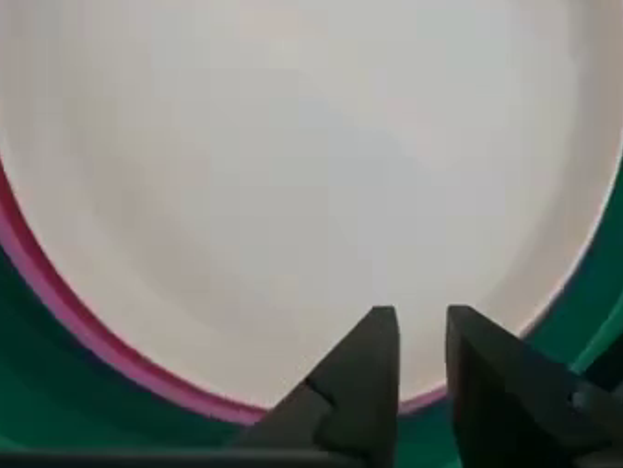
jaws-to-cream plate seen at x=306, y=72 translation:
left: 3 centimeters / up: 4 centimeters / forward: 6 centimeters
